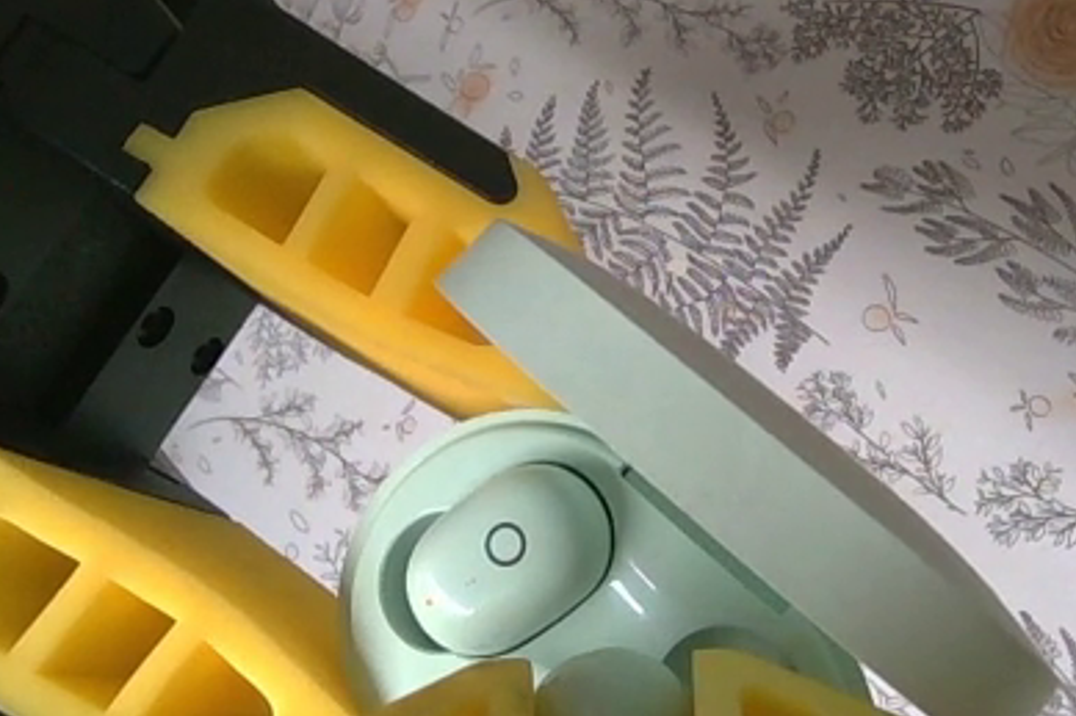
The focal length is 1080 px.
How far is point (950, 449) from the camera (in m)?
0.305
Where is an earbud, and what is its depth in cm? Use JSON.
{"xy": [518, 551], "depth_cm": 10.3}
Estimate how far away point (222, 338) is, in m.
0.169
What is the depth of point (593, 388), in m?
0.087
